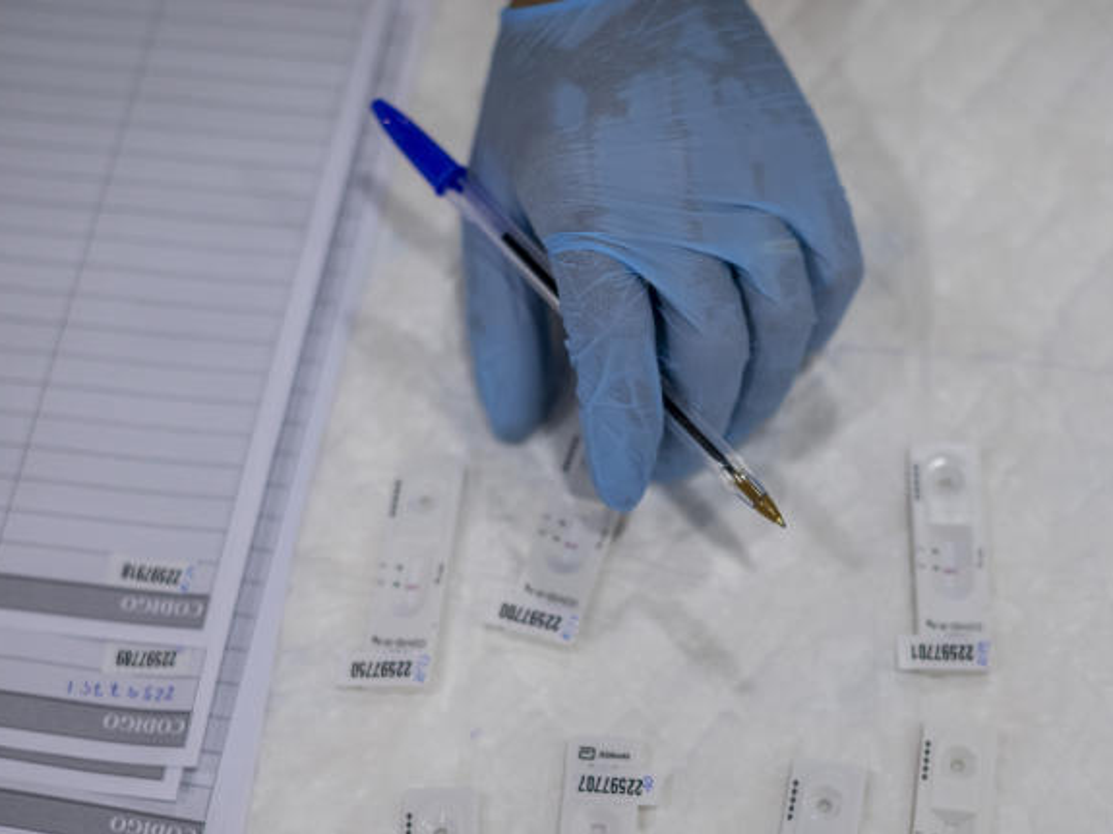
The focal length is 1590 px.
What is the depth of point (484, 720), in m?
0.407
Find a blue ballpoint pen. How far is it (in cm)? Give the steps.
Position in the image: (541, 281)
Edge pixels: (374, 103), (784, 525)
Apparent span = √((784 − 374)² + (525 − 103)²) = 588 px
Real span ≈ 15.1 cm
Depth = focal length × real span ÷ apparent span = 1590 × 15.1 ÷ 588 = 40.8 cm
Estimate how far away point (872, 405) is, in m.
0.437
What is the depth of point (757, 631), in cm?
41.4
